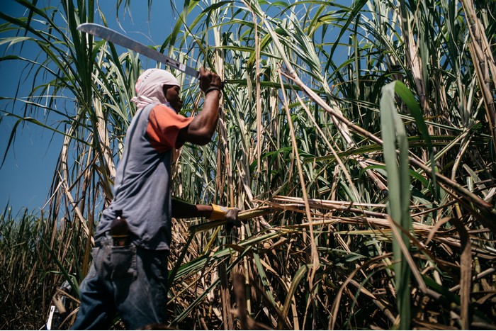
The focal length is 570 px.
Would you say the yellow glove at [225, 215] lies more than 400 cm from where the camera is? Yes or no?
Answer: no
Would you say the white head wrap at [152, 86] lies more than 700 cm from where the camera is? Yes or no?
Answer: no
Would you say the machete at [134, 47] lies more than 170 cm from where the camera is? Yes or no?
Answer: yes
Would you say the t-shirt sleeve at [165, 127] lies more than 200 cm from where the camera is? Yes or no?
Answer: yes
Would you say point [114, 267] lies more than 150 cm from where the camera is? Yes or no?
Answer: yes
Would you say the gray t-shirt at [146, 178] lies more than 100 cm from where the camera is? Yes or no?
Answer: yes
